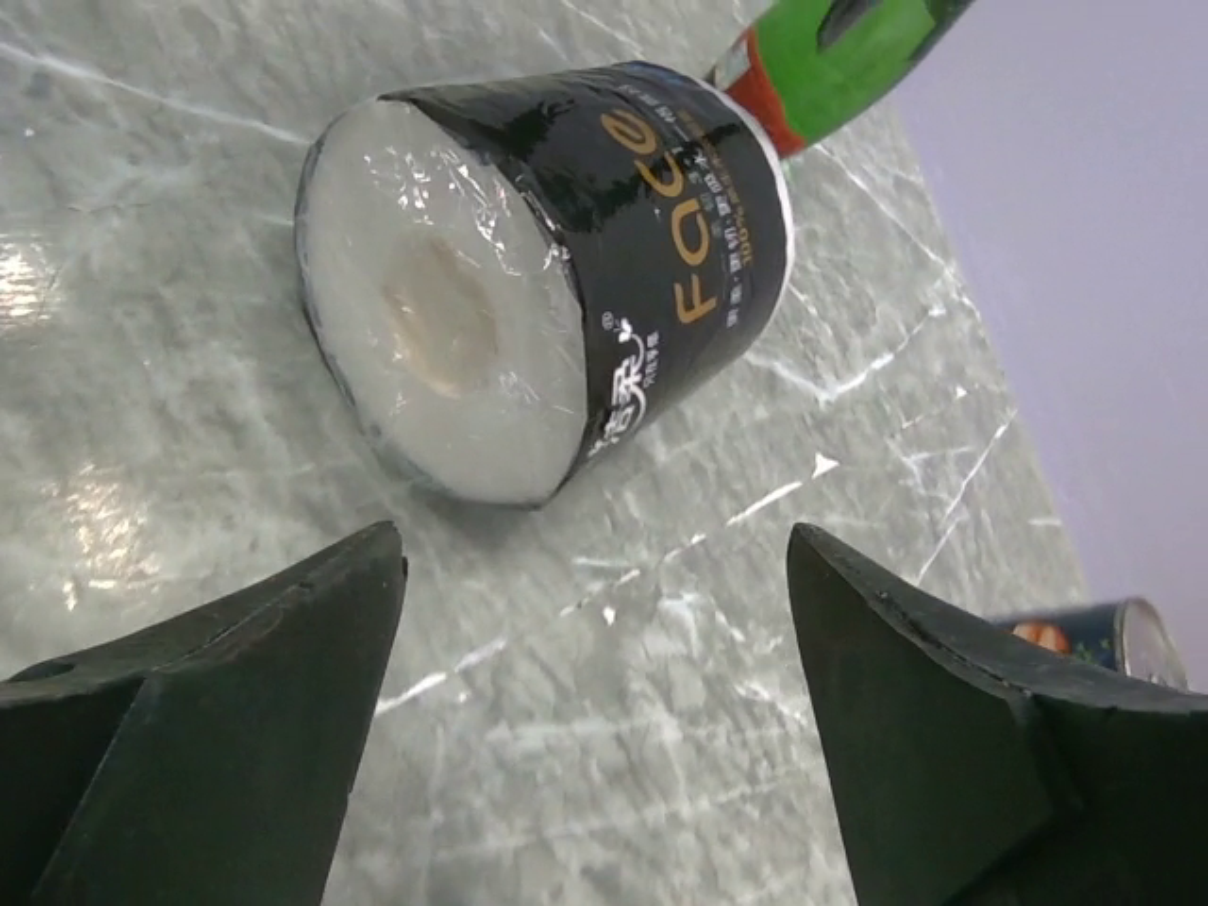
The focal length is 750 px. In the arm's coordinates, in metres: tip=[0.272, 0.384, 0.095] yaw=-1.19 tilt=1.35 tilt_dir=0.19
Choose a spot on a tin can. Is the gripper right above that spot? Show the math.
Tin can: at (1122, 637)
Going straight down, the gripper lands at: (409, 604)
Gap right in the image ~ 0.229 m
Gap up in the image ~ 0.002 m
Image right, in the arm's axes = (cos(yaw), sin(yaw)) = (cos(-1.19), sin(-1.19)) = (0.372, -0.928)
Image up, in the arm's axes = (-sin(yaw), cos(yaw)) = (0.928, 0.372)
Move = gap right * image right + gap up * image up = 0.229 * (0.372, -0.928) + 0.002 * (0.928, 0.372) = (0.087, -0.212) m
Target = tip + move = (0.272, 0.384) + (0.087, -0.212) = (0.359, 0.172) m
Length of the move = sqrt(0.087**2 + (-0.212)**2) = 0.229 m
Lined up (within 0.02 m)? 0.229 >= 0.02, so no
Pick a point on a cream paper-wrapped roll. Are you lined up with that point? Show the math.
Cream paper-wrapped roll: at (538, 255)
Going straight down, the gripper lands at: (409, 604)
Gap right in the image ~ -0.024 m, ignoring height (the point only appears right of the landing spot because of the viewpoint)
Gap up in the image ~ 0.050 m
Image right, in the arm's axes = (cos(yaw), sin(yaw)) = (cos(-1.19), sin(-1.19)) = (0.372, -0.928)
Image up, in the arm's axes = (-sin(yaw), cos(yaw)) = (0.928, 0.372)
Move = gap right * image right + gap up * image up = -0.024 * (0.372, -0.928) + 0.050 * (0.928, 0.372) = (0.037, 0.041) m
Target = tip + move = (0.272, 0.384) + (0.037, 0.041) = (0.309, 0.425) m
Length of the move = sqrt(0.037**2 + 0.041**2) = 0.055 m
Lined up (within 0.02 m)? 0.055 >= 0.02, so no
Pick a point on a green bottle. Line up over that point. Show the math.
Green bottle: at (816, 61)
Going straight down, the gripper lands at: (409, 604)
Gap right in the image ~ 0.136 m
Gap up in the image ~ 0.257 m
Image right, in the arm's axes = (cos(yaw), sin(yaw)) = (cos(-1.19), sin(-1.19)) = (0.372, -0.928)
Image up, in the arm's axes = (-sin(yaw), cos(yaw)) = (0.928, 0.372)
Move = gap right * image right + gap up * image up = 0.136 * (0.372, -0.928) + 0.257 * (0.928, 0.372) = (0.289, -0.031) m
Target = tip + move = (0.272, 0.384) + (0.289, -0.031) = (0.561, 0.353) m
Length of the move = sqrt(0.289**2 + (-0.031)**2) = 0.291 m
Lined up to begin with (within 0.02 m)? 0.291 >= 0.02, so no
